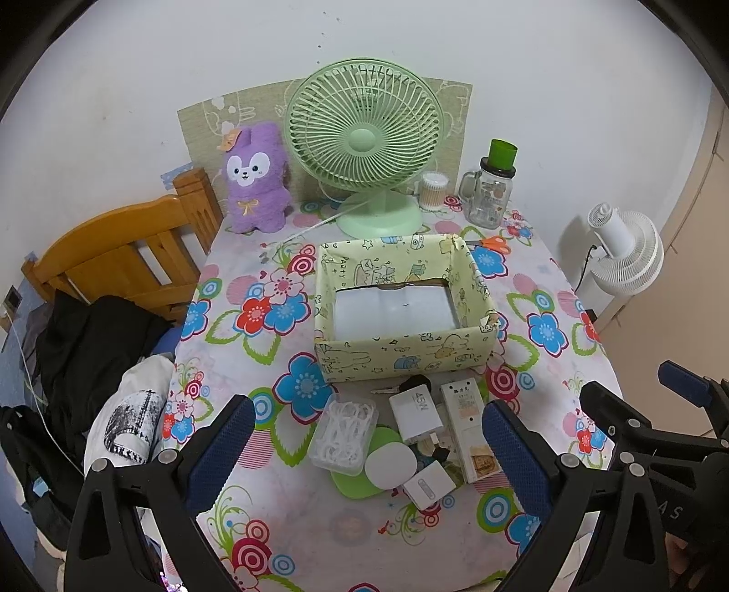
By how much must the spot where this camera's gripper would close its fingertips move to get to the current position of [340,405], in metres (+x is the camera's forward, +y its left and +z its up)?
(0.177, 0.030, -0.066)

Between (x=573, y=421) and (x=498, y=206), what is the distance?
405 millimetres

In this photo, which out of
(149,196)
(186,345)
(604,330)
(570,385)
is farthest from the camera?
(604,330)

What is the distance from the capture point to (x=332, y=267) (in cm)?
37.4

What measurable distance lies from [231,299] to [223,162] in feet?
0.91

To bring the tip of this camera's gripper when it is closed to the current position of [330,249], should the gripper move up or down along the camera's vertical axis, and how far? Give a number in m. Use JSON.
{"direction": "up", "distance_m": 0.123}

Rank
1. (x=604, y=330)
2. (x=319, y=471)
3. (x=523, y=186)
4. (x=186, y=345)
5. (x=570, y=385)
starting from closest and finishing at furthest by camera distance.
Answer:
(x=319, y=471) → (x=570, y=385) → (x=186, y=345) → (x=523, y=186) → (x=604, y=330)

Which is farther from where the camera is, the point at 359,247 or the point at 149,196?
the point at 149,196

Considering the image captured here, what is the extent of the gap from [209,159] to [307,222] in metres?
0.27

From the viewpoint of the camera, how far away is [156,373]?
49.5cm

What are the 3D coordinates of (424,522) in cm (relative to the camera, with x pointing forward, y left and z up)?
(24.1, -6.3, -22.3)

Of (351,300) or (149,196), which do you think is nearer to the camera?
(351,300)

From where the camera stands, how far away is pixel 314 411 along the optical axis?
32.0cm

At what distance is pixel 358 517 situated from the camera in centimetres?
24.7

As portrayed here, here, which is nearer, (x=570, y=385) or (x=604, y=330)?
(x=570, y=385)

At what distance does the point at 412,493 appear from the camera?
242mm

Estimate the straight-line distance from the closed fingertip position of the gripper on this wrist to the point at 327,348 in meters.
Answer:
0.14

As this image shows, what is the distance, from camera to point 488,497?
0.25m

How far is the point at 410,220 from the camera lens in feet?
1.66

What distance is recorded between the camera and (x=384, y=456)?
0.27 meters

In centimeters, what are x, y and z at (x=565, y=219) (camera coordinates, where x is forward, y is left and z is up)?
(67.9, -62.5, 31.1)

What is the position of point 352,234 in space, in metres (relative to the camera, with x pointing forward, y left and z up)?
(0.503, 0.028, 0.155)

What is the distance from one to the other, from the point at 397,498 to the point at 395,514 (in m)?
0.02

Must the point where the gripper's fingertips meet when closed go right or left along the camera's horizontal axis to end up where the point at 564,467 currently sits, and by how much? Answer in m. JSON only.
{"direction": "right", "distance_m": 0.060}

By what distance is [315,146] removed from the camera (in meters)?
0.32

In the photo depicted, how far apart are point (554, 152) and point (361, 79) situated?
57.1 centimetres

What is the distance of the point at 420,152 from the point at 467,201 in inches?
9.02
